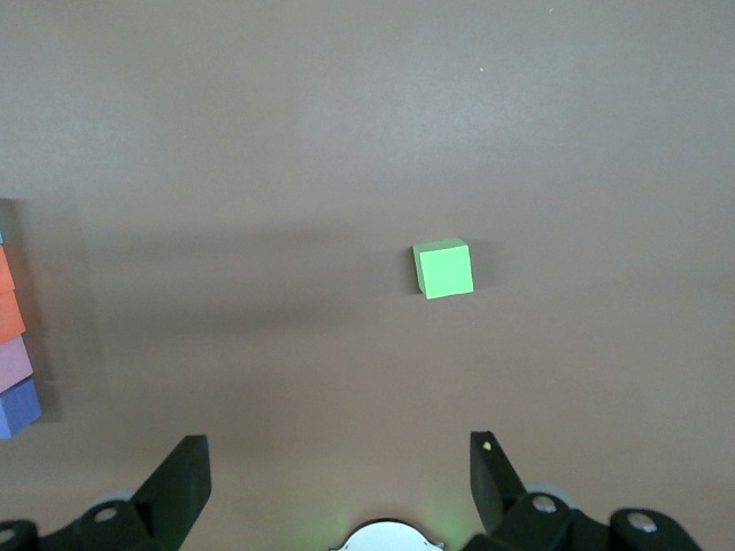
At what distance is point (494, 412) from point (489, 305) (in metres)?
0.165

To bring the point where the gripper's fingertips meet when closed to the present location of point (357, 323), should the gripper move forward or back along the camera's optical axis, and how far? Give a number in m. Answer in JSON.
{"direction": "forward", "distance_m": 0.451}

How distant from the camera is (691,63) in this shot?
0.534 metres

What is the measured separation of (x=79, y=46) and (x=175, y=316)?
13.76 inches

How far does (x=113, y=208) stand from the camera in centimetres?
57.4

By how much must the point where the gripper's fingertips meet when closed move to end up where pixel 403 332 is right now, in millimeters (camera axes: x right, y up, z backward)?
(57, -17, -455)

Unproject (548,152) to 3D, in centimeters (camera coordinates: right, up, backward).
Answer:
(22.5, 15.8, -55.9)

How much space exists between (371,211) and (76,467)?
1.947 ft

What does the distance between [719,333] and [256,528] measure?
74.9 cm

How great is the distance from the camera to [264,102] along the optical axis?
21.39 inches

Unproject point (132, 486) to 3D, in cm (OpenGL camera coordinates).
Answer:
(-36.7, -32.3, -67.9)

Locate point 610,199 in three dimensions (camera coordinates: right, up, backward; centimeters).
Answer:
(31.2, 10.2, -57.4)

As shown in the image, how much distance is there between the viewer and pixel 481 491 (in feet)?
0.440

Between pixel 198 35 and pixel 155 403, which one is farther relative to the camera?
pixel 155 403

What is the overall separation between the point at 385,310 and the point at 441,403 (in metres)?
0.165

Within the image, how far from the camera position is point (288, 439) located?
659mm

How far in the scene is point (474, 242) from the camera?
588 mm

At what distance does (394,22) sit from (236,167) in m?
0.259

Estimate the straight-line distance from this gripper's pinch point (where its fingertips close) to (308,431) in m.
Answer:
0.526

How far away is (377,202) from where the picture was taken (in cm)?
57.4

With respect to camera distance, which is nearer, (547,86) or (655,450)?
(547,86)

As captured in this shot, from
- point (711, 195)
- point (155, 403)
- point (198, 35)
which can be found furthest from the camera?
point (155, 403)

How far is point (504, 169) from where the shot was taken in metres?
0.564

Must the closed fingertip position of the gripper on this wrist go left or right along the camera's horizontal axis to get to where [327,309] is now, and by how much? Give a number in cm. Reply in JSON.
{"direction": "left", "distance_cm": 4.7}

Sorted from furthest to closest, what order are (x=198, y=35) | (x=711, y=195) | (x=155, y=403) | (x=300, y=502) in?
(x=300, y=502) > (x=155, y=403) > (x=711, y=195) > (x=198, y=35)

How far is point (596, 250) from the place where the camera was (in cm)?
59.1

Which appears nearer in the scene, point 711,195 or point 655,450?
point 711,195
